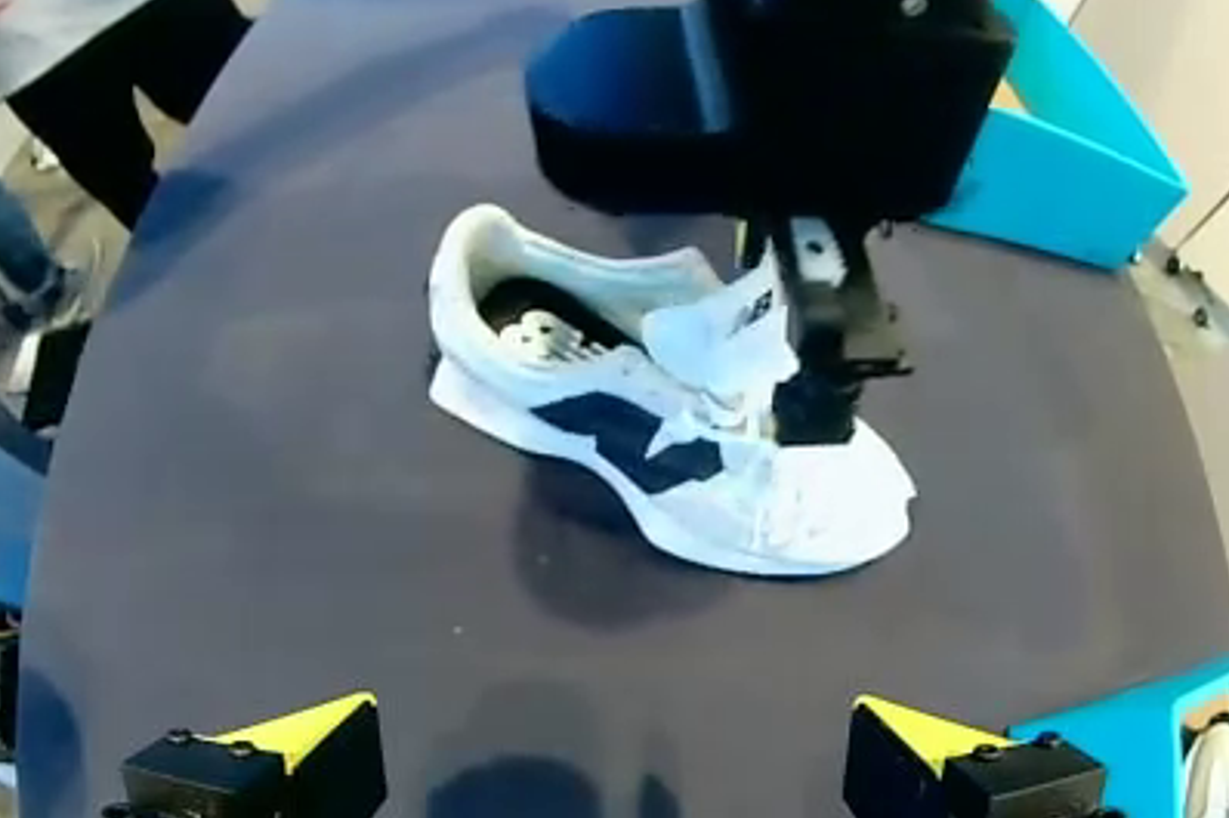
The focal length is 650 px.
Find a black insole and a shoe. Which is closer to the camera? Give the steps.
Black insole: pixel (501, 307), depth ~ 35.0 cm
Shoe: pixel (631, 368), depth ~ 29.7 cm
Compare the depths: 29.7 < 35.0
Answer: shoe
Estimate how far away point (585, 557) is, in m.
0.355
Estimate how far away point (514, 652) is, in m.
0.331
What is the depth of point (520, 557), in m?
0.351
